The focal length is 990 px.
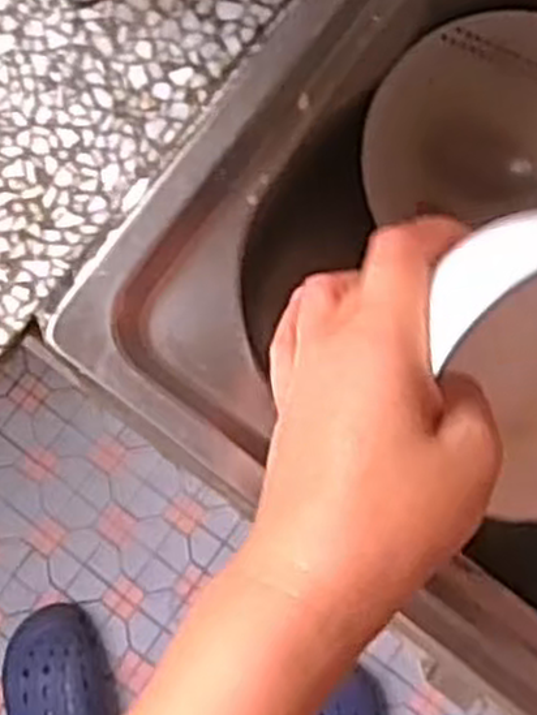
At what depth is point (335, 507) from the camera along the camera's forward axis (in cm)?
32.2

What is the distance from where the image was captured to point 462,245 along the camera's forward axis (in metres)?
0.362

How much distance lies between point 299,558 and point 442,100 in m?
0.380

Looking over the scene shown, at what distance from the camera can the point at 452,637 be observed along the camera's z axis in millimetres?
431

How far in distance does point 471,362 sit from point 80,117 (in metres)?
0.202

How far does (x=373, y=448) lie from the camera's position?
0.328m

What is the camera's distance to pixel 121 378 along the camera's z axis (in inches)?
16.44

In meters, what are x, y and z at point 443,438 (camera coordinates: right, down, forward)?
(0.056, 0.025, 0.333)

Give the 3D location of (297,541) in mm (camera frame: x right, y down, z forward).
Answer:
(9, 57, 321)

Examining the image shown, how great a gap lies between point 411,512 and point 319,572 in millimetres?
35

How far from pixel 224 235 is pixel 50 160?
86 millimetres

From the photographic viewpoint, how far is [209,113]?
1.439 ft

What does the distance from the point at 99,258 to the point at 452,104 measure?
0.945 ft

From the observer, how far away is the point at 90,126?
0.435 metres

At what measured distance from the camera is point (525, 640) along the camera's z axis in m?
0.447

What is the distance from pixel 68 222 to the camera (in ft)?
1.418

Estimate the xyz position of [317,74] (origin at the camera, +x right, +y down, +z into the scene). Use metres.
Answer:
(0.023, -0.132, 0.452)

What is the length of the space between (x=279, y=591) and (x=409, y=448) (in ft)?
0.200
